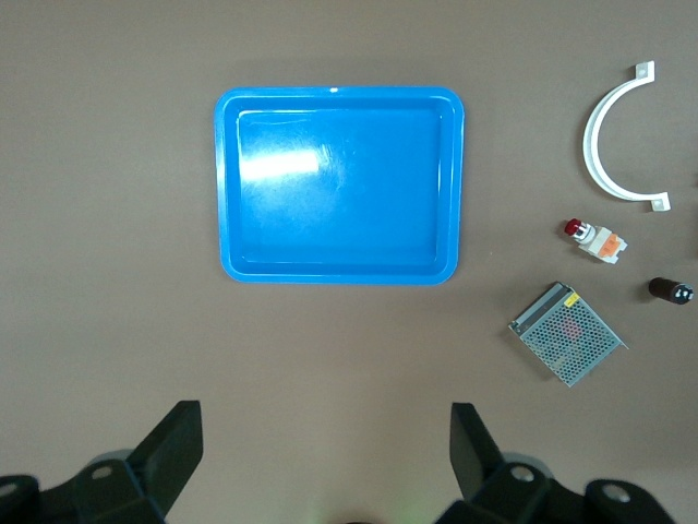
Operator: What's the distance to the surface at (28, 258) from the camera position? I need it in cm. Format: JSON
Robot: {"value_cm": 62.8}
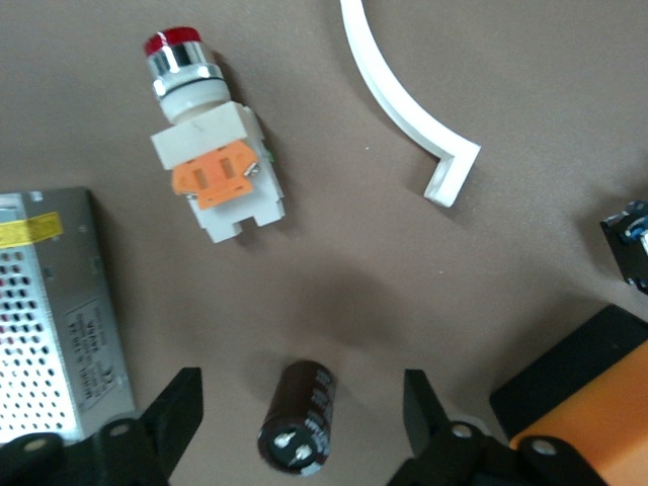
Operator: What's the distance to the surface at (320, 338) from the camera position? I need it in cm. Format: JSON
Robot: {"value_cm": 18.9}
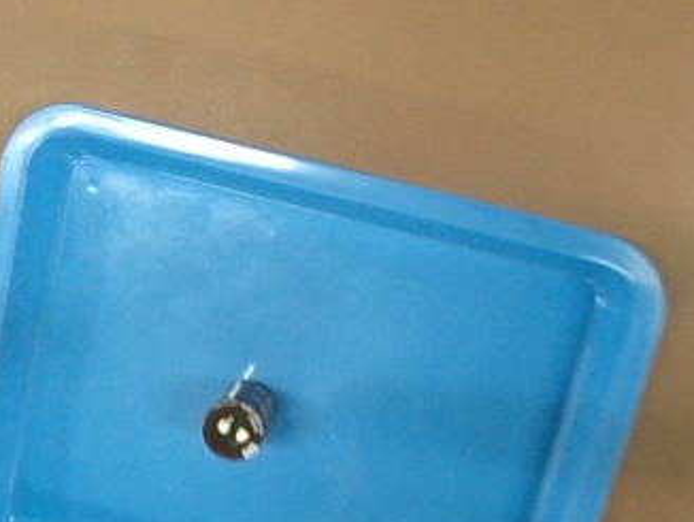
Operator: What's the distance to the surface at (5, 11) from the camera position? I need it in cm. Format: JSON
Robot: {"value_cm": 42.5}
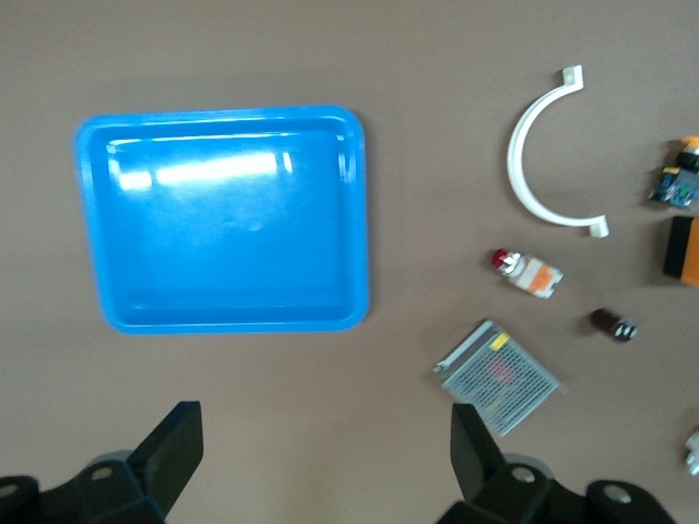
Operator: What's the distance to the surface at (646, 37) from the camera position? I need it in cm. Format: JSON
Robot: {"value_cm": 47.4}
